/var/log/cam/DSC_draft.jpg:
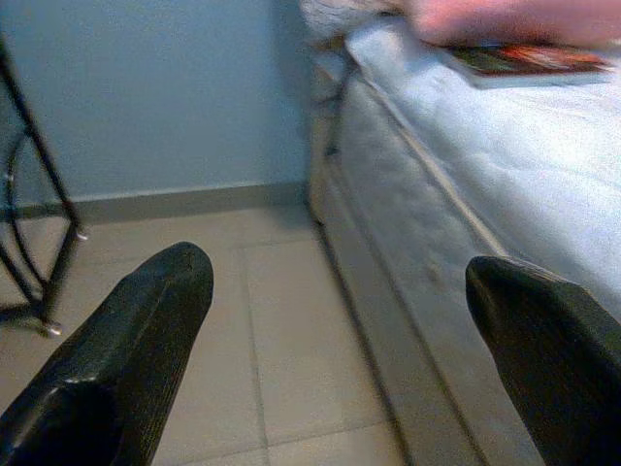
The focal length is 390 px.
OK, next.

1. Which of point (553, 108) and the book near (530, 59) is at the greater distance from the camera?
the book near (530, 59)
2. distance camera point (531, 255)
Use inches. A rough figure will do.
approx. 14 inches
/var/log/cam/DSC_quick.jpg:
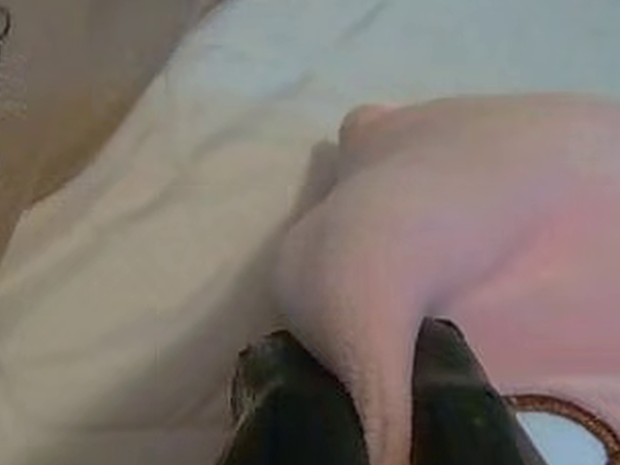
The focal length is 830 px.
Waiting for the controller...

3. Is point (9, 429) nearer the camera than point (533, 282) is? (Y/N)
N
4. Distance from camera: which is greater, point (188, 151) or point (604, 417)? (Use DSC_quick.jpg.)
point (188, 151)
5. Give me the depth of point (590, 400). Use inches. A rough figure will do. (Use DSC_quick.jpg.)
approx. 5 inches
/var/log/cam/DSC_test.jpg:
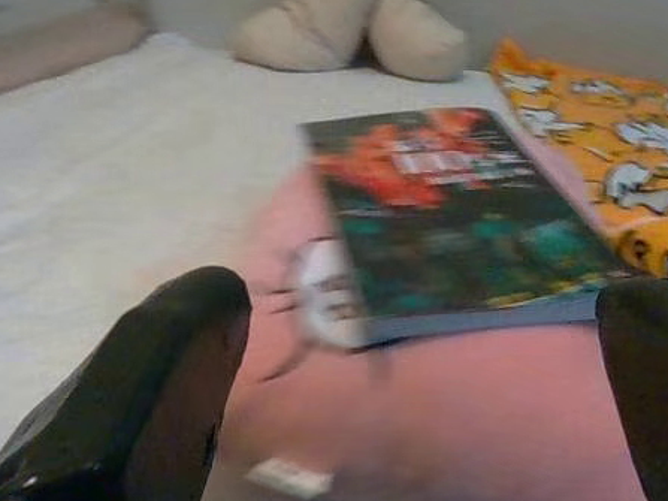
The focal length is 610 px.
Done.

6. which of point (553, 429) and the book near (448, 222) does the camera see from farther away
the book near (448, 222)
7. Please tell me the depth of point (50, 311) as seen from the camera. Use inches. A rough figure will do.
approx. 17 inches
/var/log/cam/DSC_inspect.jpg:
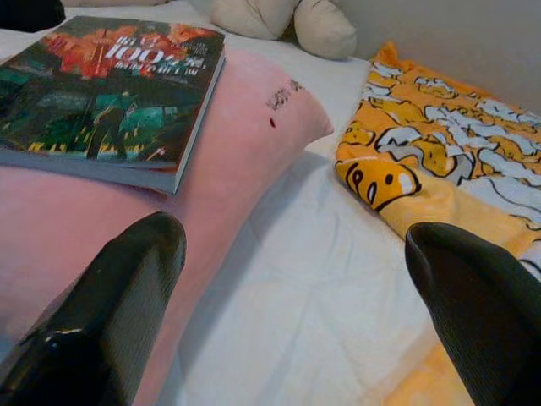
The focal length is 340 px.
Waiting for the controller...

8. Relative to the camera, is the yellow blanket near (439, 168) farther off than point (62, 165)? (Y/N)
Y
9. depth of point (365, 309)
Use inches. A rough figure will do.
approx. 12 inches
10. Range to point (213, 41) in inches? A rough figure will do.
approx. 12 inches
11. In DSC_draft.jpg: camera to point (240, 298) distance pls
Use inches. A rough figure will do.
approx. 38 inches
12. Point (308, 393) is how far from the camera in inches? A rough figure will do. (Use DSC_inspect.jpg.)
approx. 9 inches
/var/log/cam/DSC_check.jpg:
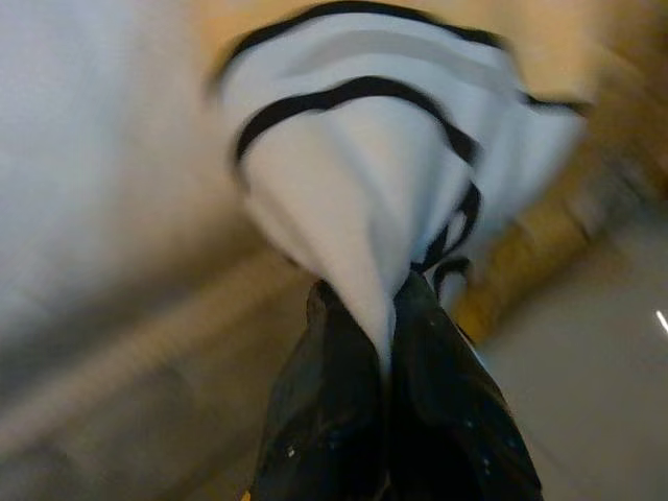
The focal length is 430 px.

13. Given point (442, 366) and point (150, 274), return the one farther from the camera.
point (150, 274)
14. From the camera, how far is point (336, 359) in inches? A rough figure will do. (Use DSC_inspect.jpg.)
approx. 10 inches
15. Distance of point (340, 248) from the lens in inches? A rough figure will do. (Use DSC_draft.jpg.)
approx. 35 inches
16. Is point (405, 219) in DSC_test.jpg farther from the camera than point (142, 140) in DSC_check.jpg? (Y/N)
Y
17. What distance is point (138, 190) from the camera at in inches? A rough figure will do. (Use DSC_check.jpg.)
approx. 7 inches
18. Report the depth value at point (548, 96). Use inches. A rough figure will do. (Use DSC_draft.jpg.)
approx. 19 inches
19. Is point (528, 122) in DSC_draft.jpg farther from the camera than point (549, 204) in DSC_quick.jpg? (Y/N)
Y
